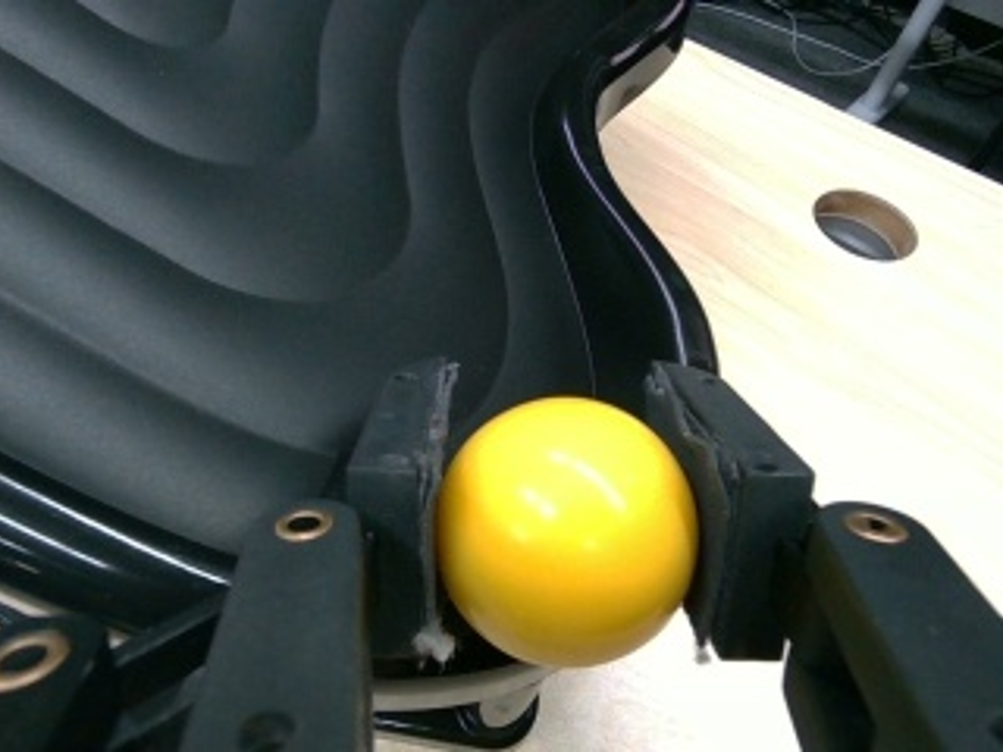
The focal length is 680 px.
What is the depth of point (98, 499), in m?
0.09
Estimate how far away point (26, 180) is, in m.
0.10
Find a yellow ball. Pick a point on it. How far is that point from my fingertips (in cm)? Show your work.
Where the fingertips would meet: pixel (541, 415), depth ≈ 11.2 cm
Yellow ball: pixel (565, 496), depth ≈ 7.9 cm
Forward = object depth − fingertip depth = 7.9 − 11.2 = -3.3 cm
Right of the fingertips ≈ 0.0 cm
Down from the fingertips ≈ 0.7 cm
Total distance = √(forward² + right² + down²) = √((-3.3)² + 0.0² + 0.7²) = 3.4 cm
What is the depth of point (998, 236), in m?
0.33
